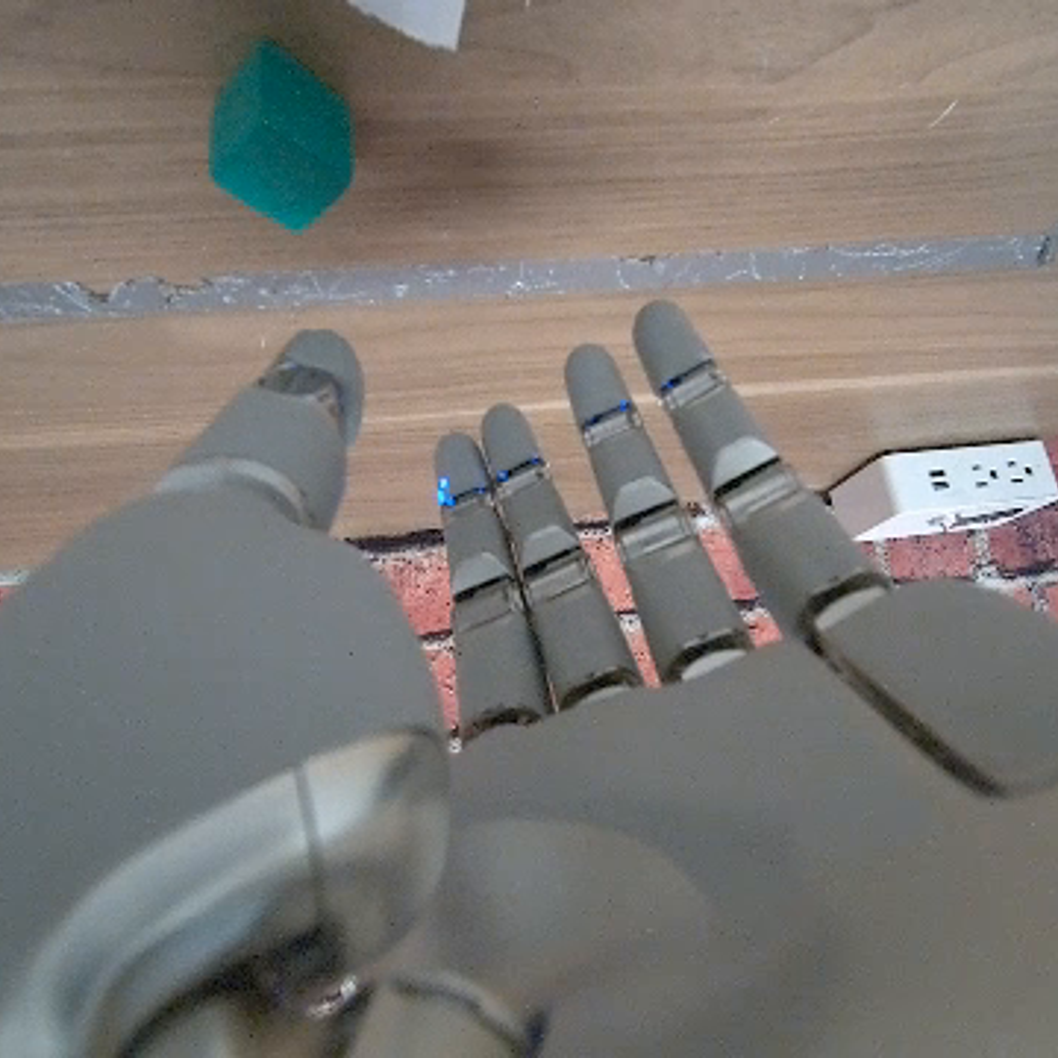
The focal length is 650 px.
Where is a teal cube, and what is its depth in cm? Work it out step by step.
Location: (283, 136)
Opposite edges: (236, 198), (328, 83)
Size in pixels = √((328 - 236)² + (198 - 83)²) = 147 px
Real size ≈ 3.5 cm
Depth = focal length × real size / size in pixels = 650 × 3.5 / 147 = 15.5 cm
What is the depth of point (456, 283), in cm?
24.4
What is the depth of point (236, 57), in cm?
15.7
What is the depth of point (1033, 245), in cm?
27.4
